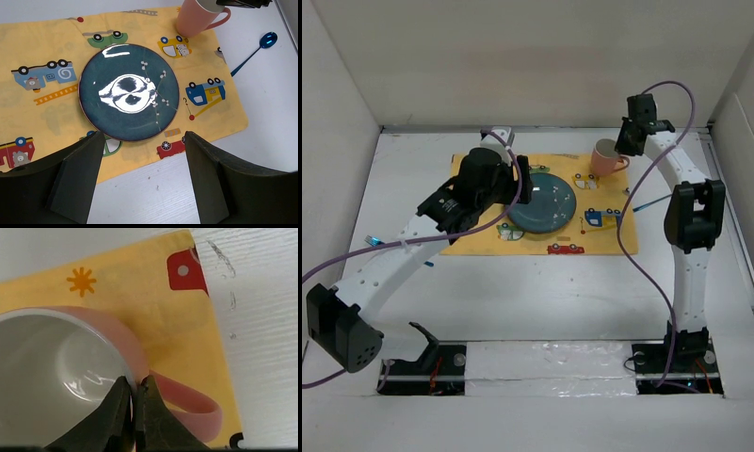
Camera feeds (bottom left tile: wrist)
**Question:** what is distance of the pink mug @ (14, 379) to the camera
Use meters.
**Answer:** approx. 0.178 m

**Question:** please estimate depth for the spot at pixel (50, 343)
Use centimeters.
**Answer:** approx. 19.3 cm

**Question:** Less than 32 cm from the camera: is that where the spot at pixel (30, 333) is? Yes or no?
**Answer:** yes

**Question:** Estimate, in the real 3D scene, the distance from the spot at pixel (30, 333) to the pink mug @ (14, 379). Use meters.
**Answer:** approx. 0.025 m

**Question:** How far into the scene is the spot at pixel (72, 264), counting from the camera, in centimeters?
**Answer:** approx. 24.1 cm

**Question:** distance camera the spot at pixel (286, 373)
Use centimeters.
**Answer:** approx. 22.7 cm

